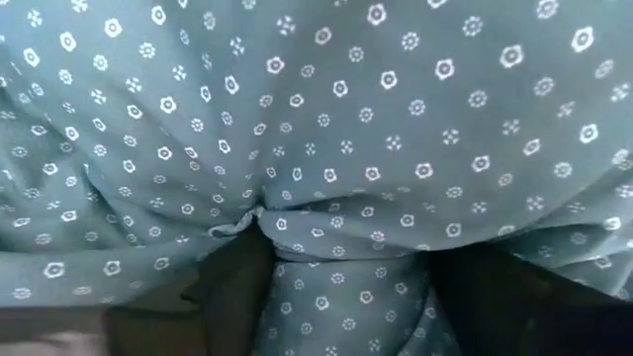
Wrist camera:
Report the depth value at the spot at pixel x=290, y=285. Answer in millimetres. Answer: 89 mm.
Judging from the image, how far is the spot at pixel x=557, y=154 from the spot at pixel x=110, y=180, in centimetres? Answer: 11.1 cm.
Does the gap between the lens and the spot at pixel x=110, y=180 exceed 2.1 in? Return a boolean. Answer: True
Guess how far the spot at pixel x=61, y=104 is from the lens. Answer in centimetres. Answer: 8.5 cm.
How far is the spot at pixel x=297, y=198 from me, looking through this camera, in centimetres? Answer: 8.1 cm.
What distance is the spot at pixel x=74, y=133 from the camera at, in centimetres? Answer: 8.9 cm.
